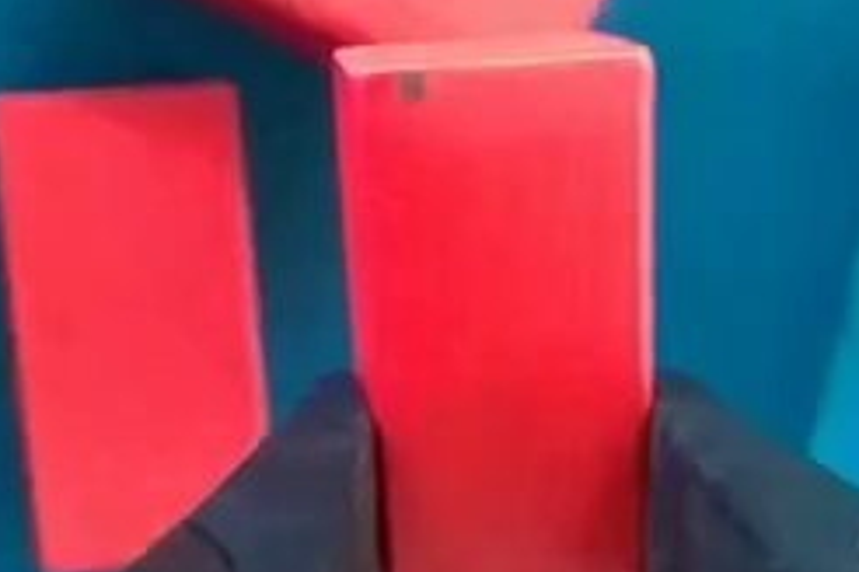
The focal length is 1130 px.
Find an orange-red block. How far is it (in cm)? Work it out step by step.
Pixel: (127, 231)
Endpoints: (14, 338), (257, 312)
Apparent size = √((257 - 14)² + (338 - 312)²) = 244 px
Physical size ≈ 3.0 cm
Distance from the camera = focal length × physical size / apparent size = 1130 × 3.0 / 244 = 13.9 cm
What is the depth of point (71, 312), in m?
0.141
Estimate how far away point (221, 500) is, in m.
0.078
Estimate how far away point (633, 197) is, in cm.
9.3
